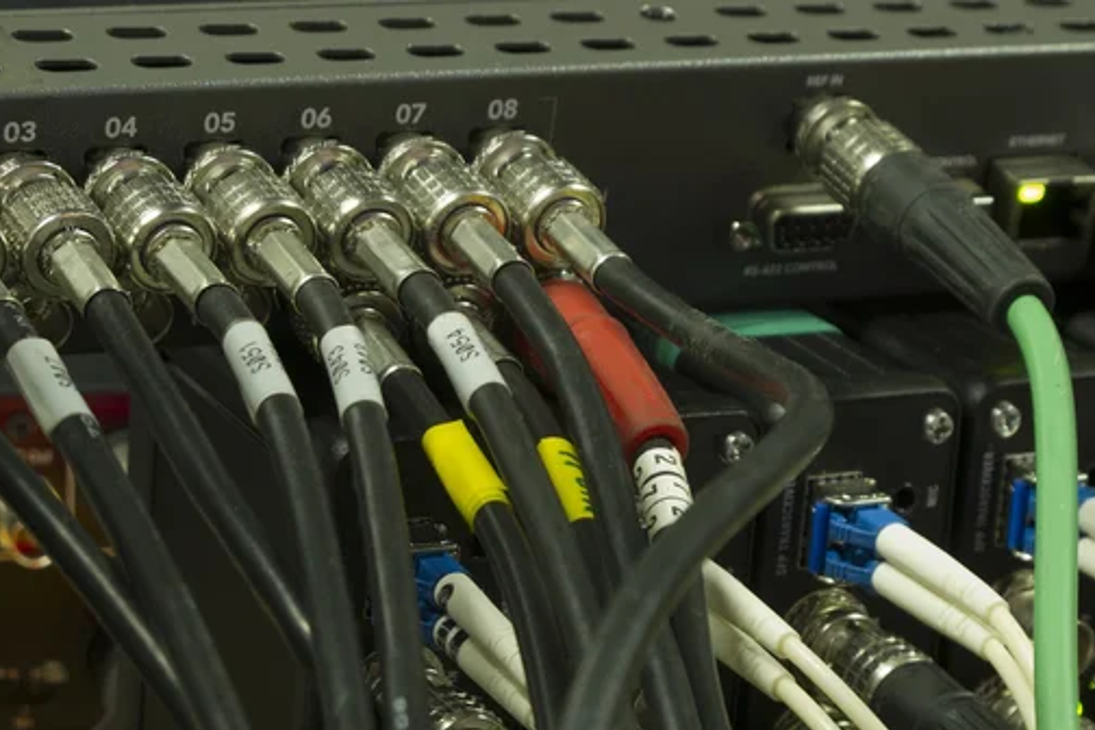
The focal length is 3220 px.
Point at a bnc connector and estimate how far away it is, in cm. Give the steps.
Pixel: (257, 218)
Edge pixels: (205, 146), (303, 285)
Size in the image = sqrt((303 - 205)**2 + (285 - 146)**2) = 170 px
Actual size ~ 2.6 cm
Depth = focal length * actual size / size in the image = 3220 * 2.6 / 170 = 49.2 cm
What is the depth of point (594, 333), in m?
0.500
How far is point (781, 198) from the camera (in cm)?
55.0
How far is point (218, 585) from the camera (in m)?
0.528
